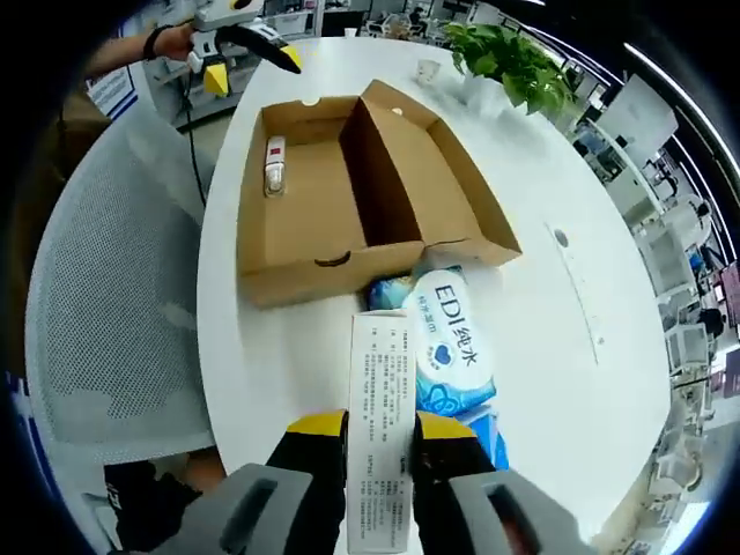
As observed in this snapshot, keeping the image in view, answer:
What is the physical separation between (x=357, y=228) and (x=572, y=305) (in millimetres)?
369

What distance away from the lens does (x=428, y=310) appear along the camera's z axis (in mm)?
202

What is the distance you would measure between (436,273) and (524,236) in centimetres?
24.1

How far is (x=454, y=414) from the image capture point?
0.627 feet

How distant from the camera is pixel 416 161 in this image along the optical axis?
0.26m

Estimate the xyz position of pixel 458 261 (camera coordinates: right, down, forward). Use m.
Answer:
(0.080, -0.038, 0.241)

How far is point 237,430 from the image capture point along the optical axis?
19.3 centimetres

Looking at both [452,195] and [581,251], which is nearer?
[452,195]

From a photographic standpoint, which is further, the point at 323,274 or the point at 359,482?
the point at 323,274

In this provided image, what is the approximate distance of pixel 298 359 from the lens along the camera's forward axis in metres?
0.23

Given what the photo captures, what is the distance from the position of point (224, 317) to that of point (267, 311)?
5.3cm

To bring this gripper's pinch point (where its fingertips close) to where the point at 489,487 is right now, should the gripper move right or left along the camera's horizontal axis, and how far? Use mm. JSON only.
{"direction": "right", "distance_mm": 19}

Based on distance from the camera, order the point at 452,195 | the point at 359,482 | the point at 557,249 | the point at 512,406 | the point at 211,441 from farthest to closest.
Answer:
the point at 557,249 → the point at 452,195 → the point at 512,406 → the point at 211,441 → the point at 359,482

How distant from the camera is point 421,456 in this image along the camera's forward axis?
7.1cm

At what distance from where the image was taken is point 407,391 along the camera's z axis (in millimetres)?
92

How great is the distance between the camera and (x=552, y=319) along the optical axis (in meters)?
0.30

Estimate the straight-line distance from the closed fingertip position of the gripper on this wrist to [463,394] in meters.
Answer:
0.09

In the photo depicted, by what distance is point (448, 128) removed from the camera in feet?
1.10

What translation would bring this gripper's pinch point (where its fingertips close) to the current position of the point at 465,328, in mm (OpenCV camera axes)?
(62, -29, 73)

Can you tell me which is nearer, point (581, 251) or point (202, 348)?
point (202, 348)

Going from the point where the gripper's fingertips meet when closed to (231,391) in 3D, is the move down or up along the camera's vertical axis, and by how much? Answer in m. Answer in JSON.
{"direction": "down", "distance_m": 0.041}

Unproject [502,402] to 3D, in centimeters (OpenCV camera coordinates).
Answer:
(14.7, 12.6, 24.9)

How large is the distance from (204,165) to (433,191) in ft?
1.23

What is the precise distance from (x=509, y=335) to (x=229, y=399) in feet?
1.10

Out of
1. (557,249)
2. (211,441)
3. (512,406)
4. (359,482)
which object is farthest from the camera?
(557,249)

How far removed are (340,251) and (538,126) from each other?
923 millimetres

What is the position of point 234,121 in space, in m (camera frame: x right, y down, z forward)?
(-0.317, -0.382, 0.351)
